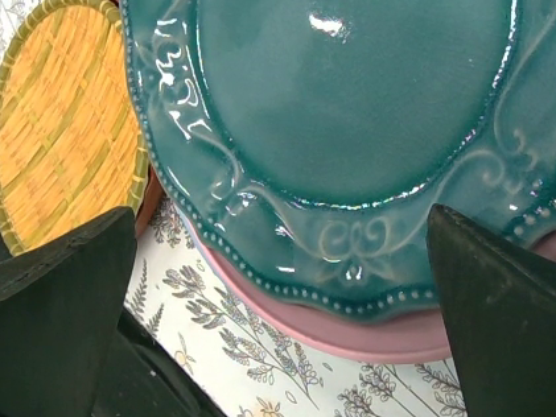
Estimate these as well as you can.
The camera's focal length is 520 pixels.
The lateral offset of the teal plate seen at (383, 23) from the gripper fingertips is 3.3 cm right.
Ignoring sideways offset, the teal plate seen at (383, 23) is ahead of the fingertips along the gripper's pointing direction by 5.9 cm.
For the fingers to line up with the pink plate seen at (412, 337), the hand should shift 4.1 cm right.
